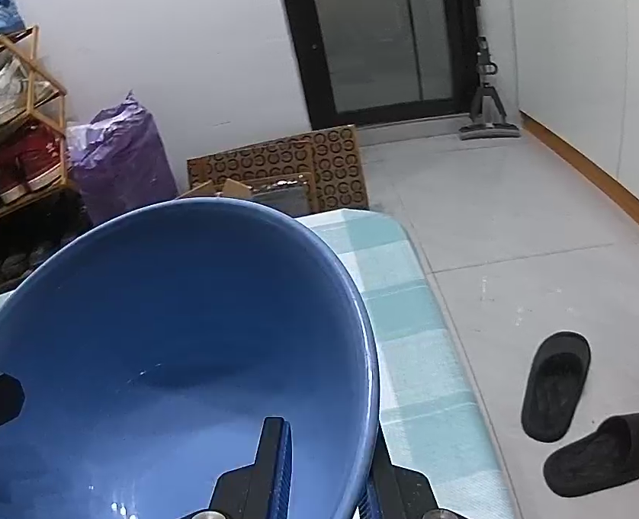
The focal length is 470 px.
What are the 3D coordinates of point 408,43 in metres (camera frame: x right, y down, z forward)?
(0.368, -0.922, 1.807)

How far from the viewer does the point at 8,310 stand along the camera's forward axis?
169mm

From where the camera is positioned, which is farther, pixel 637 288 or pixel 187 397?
pixel 637 288

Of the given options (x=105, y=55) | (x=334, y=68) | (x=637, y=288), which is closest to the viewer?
(x=637, y=288)

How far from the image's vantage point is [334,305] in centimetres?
13.7

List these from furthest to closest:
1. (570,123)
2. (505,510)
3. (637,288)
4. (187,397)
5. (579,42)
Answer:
(570,123), (579,42), (637,288), (505,510), (187,397)

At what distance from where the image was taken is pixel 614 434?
67.6 centimetres

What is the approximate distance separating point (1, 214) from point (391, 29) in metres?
1.586

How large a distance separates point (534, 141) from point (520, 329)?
118.9 cm

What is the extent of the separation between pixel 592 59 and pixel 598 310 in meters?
0.846

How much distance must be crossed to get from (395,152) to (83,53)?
126.9 centimetres

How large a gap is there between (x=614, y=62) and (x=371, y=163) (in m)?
1.016

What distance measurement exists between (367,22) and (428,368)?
175.5 cm

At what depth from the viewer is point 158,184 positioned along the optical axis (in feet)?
3.906

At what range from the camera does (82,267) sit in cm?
18.5

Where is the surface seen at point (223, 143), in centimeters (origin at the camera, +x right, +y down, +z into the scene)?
(-27.6, -34.1, 132.1)

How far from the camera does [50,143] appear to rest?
3.471 ft

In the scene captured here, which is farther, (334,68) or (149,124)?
(334,68)

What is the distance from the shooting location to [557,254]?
1179 millimetres

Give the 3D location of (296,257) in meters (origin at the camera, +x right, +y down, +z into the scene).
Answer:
(-0.008, -0.001, 0.153)

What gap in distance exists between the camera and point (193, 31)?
3.723 feet

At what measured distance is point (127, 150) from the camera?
40.39 inches
